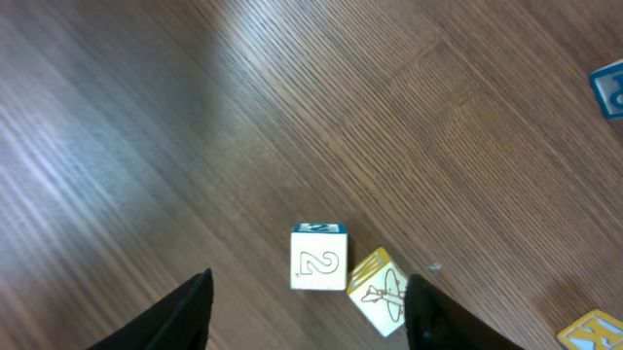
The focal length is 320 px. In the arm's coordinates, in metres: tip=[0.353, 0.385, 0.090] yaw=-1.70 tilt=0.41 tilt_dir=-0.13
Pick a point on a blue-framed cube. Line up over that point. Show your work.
Blue-framed cube: pixel (606, 78)
Going straight down, the gripper lands at: (308, 238)
Gap right in the image ≈ 0.167 m
Gap up in the image ≈ 0.089 m
Image right, in the arm's axes = (cos(yaw), sin(yaw)) = (cos(-1.70), sin(-1.70)) = (-0.129, -0.992)
Image up, in the arm's axes = (-sin(yaw), cos(yaw)) = (0.992, -0.129)
Move = gap right × image right + gap up × image up = 0.167 × (-0.129, -0.992) + 0.089 × (0.992, -0.129) = (0.067, -0.177) m
Goal = tip + move = (0.353, 0.385) + (0.067, -0.177) = (0.420, 0.208) m
Distance to move = √(0.067² + (-0.177)²) = 0.189 m
Lined up to begin with (within 0.02 m)? 0.189 ≥ 0.02, so no
